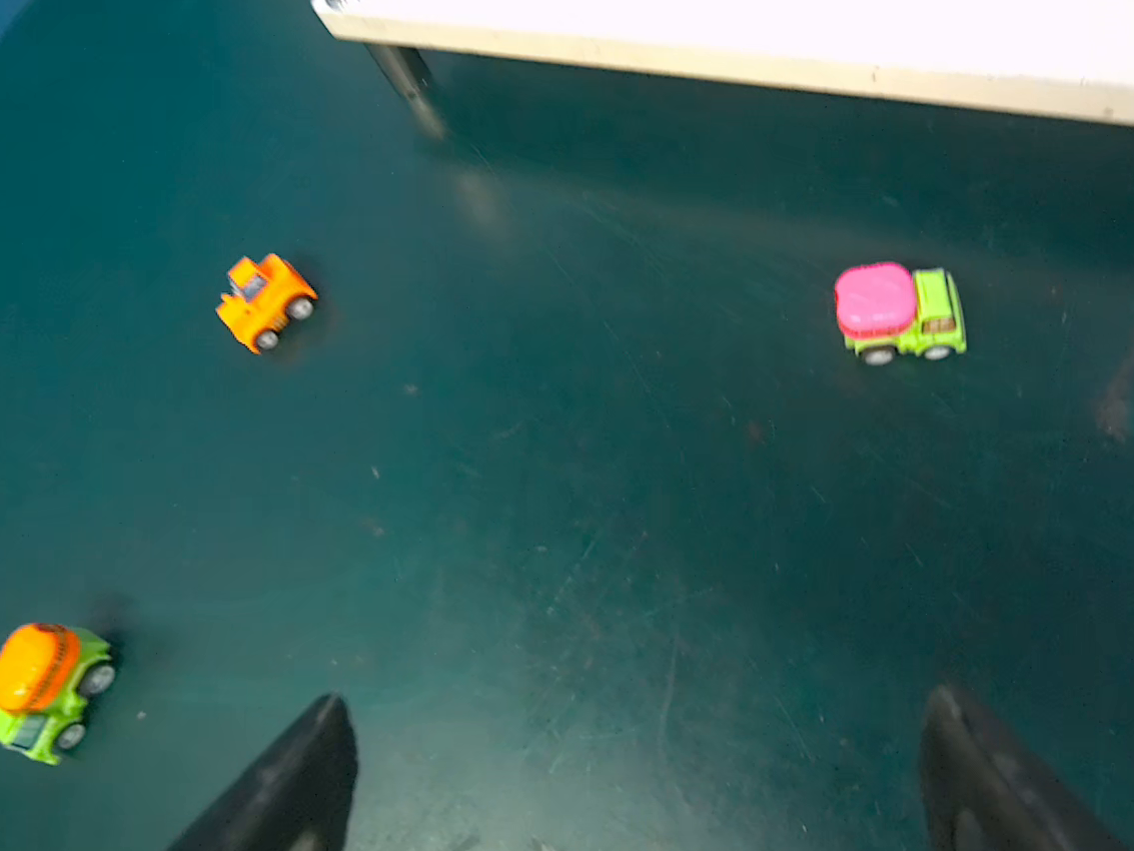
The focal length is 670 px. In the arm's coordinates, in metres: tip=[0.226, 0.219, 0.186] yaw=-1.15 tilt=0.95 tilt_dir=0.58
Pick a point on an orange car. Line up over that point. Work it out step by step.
Orange car: at (270, 296)
Going straight down, the gripper lands at: (719, 710)
Error right in the picture ~ -0.214 m
Error up in the picture ~ 0.179 m
Picture right, in the arm's axes = (cos(yaw), sin(yaw)) = (cos(-1.15), sin(-1.15)) = (0.408, -0.913)
Picture up, in the arm's axes = (-sin(yaw), cos(yaw)) = (0.913, 0.408)
Move = error right * picture right + error up * picture up = -0.214 * (0.408, -0.913) + 0.179 * (0.913, 0.408) = (0.076, 0.268) m
Target = tip + move = (0.226, 0.219) + (0.076, 0.268) = (0.302, 0.487) m
Distance to move = sqrt(0.076**2 + 0.268**2) = 0.279 m
Lined up to begin with (within 0.02 m)? 0.279 >= 0.02, so no
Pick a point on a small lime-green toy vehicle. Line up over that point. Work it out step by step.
Small lime-green toy vehicle: at (50, 672)
Going straight down, the gripper lands at: (719, 710)
Error right in the picture ~ -0.273 m
Error up in the picture ~ 0.016 m
Picture right, in the arm's axes = (cos(yaw), sin(yaw)) = (cos(-1.15), sin(-1.15)) = (0.408, -0.913)
Picture up, in the arm's axes = (-sin(yaw), cos(yaw)) = (0.913, 0.408)
Move = error right * picture right + error up * picture up = -0.273 * (0.408, -0.913) + 0.016 * (0.913, 0.408) = (-0.097, 0.256) m
Target = tip + move = (0.226, 0.219) + (-0.097, 0.256) = (0.129, 0.475) m
Distance to move = sqrt((-0.097)**2 + 0.256**2) = 0.274 m
Lined up to begin with (within 0.02 m)? 0.274 >= 0.02, so no
